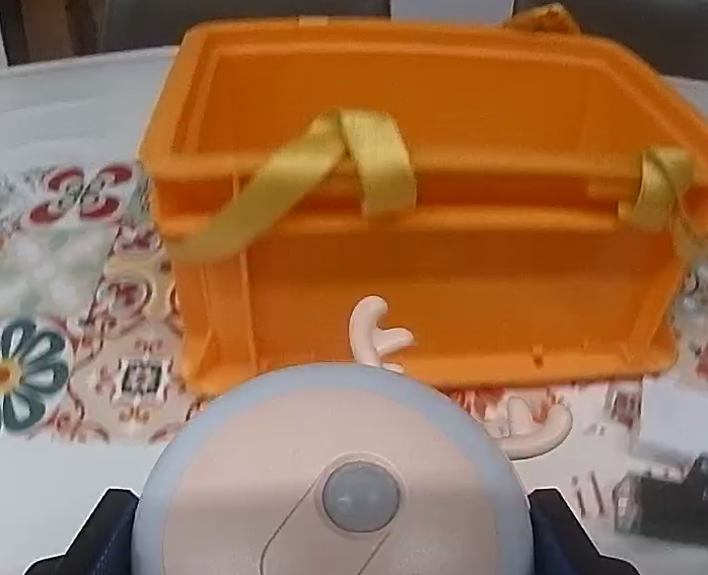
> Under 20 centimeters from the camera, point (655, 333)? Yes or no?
no
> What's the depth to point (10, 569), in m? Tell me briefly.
The estimated depth of point (10, 569) from the camera is 0.240 meters.
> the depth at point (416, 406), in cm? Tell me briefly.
The distance from the camera to point (416, 406) is 10.4 centimeters.
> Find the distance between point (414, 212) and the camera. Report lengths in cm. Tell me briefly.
From where the picture was taken, point (414, 212) is about 25.8 centimeters away.
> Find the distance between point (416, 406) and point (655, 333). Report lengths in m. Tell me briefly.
The real-world distance between point (416, 406) and point (655, 333) is approximately 0.294 meters.
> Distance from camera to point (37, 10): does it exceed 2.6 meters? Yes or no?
no
